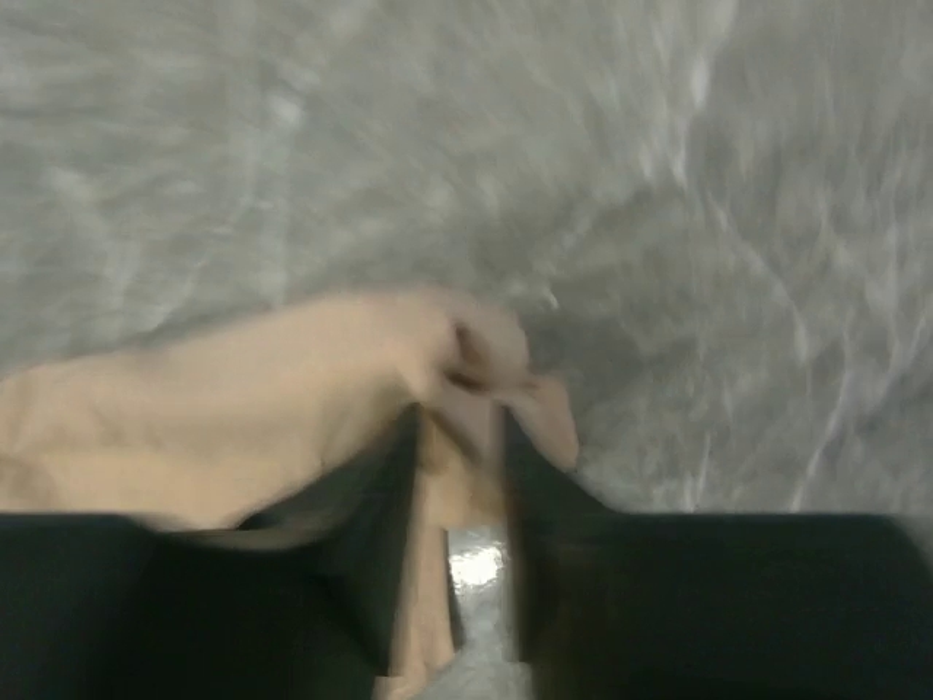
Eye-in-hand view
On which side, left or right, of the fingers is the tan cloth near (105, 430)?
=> Left.
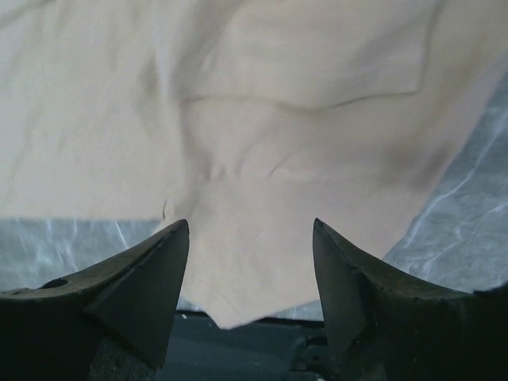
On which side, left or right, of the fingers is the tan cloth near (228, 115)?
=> Left.
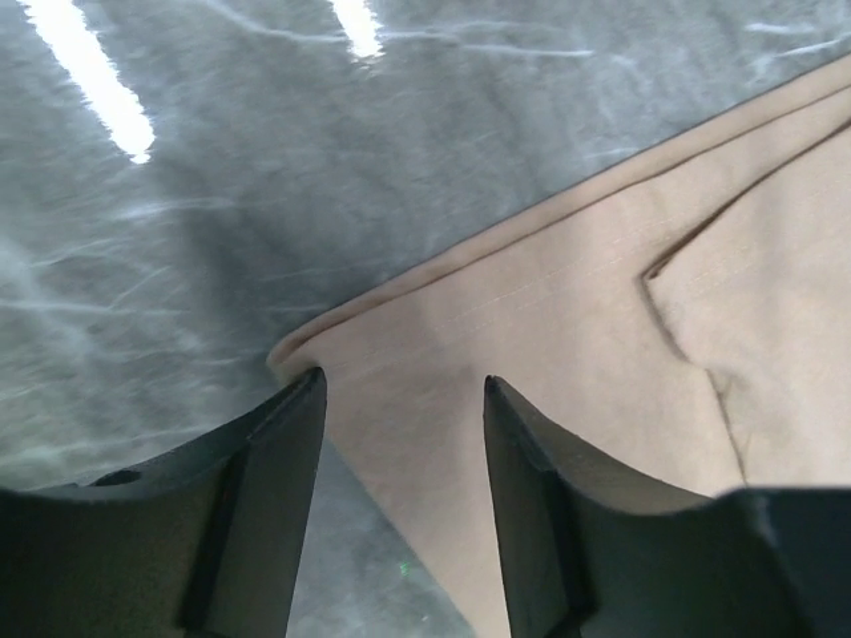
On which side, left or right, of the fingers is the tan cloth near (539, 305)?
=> Right.
